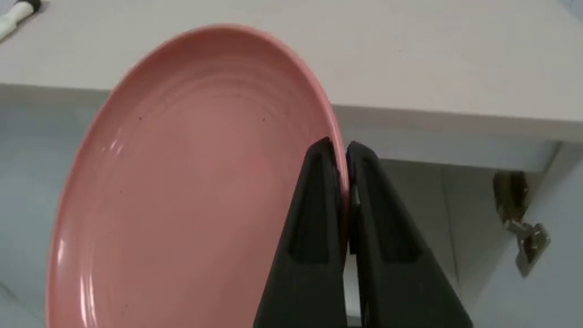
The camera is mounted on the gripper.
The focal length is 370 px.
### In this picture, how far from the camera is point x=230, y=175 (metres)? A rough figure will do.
Its depth is about 0.16 metres.

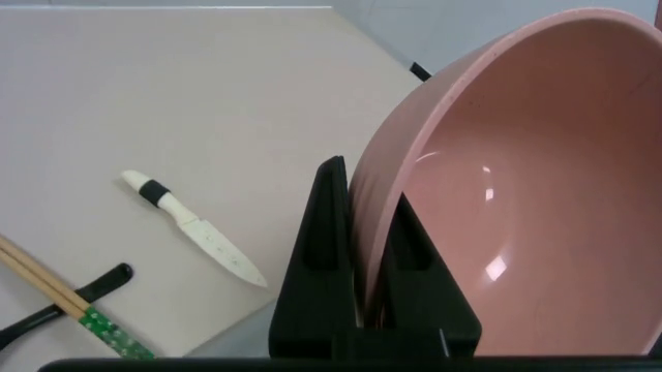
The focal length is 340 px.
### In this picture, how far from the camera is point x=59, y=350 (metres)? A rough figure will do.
Its depth is about 0.24 metres.

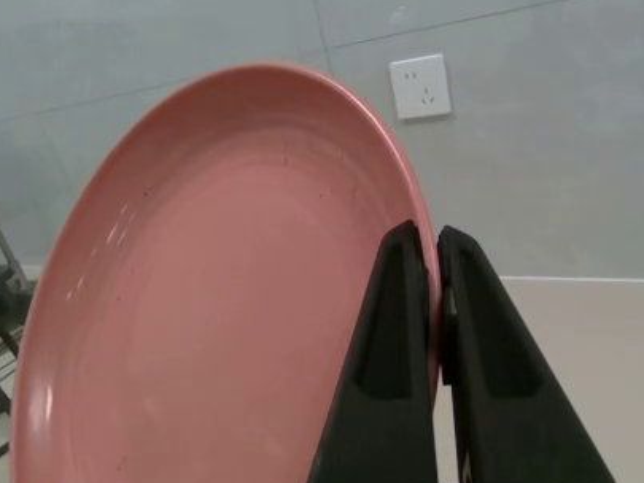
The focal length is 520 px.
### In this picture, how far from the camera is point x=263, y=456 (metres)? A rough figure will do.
Its depth is about 0.15 metres.

